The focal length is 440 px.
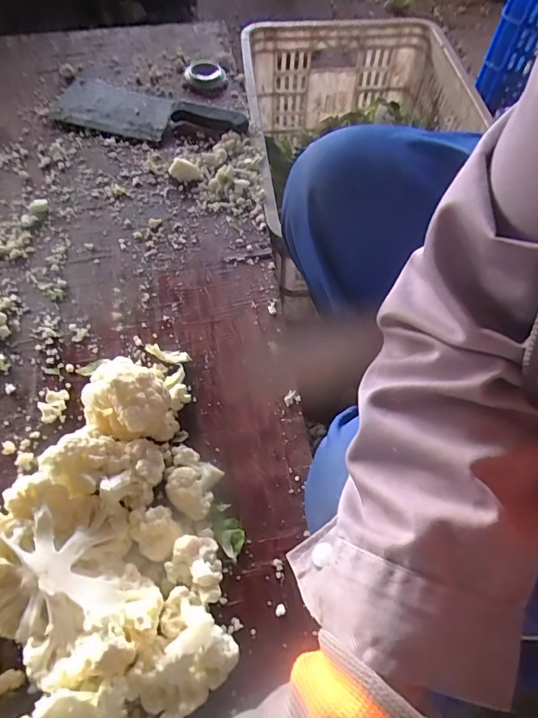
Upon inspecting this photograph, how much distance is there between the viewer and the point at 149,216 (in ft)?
1.80

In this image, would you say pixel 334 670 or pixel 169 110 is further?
pixel 169 110

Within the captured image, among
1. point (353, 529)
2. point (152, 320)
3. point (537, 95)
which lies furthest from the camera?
point (152, 320)

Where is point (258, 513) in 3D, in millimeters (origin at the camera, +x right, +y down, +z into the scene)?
(-9, 135, 387)

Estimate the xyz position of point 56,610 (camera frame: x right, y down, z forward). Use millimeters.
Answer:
(-146, 172, 305)

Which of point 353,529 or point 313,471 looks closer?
point 353,529

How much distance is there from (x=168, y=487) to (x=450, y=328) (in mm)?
256

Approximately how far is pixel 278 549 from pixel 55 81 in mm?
790

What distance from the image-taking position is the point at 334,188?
1.250 ft

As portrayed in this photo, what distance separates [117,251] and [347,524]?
0.42m

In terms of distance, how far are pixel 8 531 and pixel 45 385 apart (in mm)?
158

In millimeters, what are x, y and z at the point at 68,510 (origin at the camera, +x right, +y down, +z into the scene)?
(-157, 118, 347)

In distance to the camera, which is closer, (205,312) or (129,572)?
(129,572)

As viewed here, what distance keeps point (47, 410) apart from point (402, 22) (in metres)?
0.84

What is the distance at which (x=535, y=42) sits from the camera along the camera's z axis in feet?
2.53

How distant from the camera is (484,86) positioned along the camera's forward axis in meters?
0.88

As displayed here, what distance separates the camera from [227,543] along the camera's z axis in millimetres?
372

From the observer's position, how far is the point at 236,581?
361mm

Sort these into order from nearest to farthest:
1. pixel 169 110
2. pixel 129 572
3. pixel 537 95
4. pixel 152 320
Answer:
pixel 537 95
pixel 129 572
pixel 152 320
pixel 169 110

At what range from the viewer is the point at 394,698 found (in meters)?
0.19

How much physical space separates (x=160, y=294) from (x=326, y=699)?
401 mm

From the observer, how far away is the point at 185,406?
0.43 meters

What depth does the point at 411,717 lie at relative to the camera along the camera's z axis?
189mm
